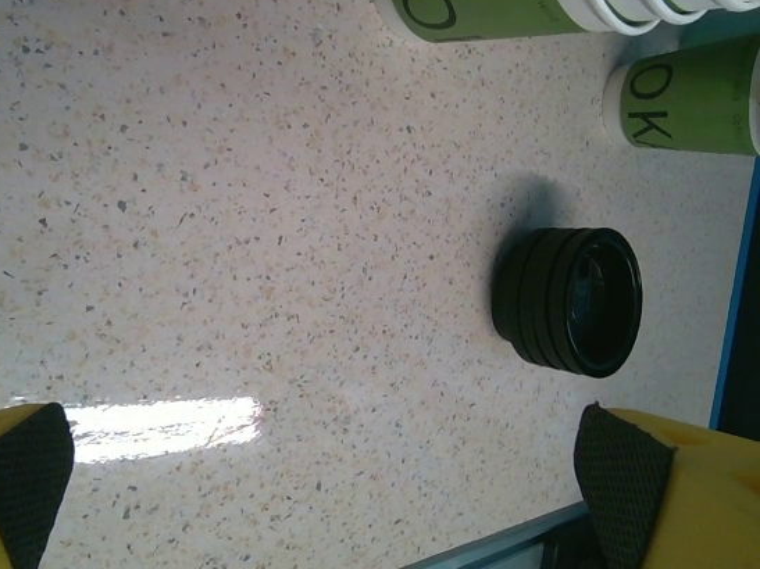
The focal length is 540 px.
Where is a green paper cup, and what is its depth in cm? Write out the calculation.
Pixel: (691, 97)
Endpoints: (681, 50), (681, 149)
Apparent span = 149 - 50 = 99 px
Physical span ≈ 6.8 cm
Depth = focal length × physical span / apparent span = 540 × 6.8 / 99 = 37.1 cm
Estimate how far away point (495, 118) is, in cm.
33.2
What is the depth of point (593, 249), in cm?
32.8
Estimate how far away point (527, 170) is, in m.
0.36
